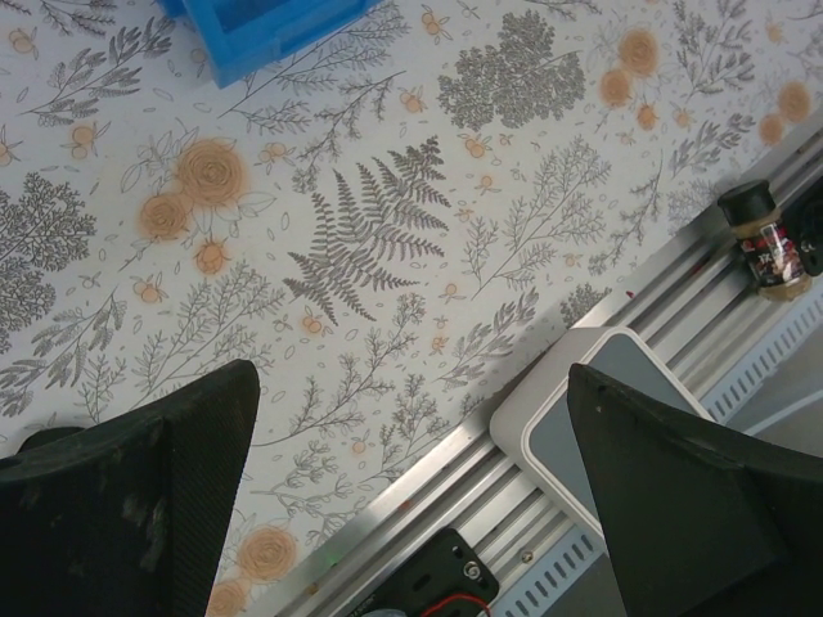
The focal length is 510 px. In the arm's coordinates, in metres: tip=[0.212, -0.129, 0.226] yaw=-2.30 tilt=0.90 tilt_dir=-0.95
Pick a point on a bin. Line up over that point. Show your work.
Bin: at (259, 26)
Going straight down, the gripper lands at: (331, 335)
Gap right in the picture ≈ -0.050 m
Gap up in the picture ≈ 0.183 m
Picture right, in the arm's axes = (cos(yaw), sin(yaw)) = (cos(-2.30), sin(-2.30)) = (-0.666, -0.746)
Picture up, in the arm's axes = (-sin(yaw), cos(yaw)) = (0.746, -0.666)
Move = gap right × picture right + gap up × picture up = -0.050 × (-0.666, -0.746) + 0.183 × (0.746, -0.666) = (0.170, -0.085) m
Goal = tip + move = (0.212, -0.129) + (0.170, -0.085) = (0.382, -0.214) m
Length of the move = √(0.170² + (-0.085)²) = 0.190 m
Lined up before the move (within 0.02 m)? 0.190 ≥ 0.02, so no
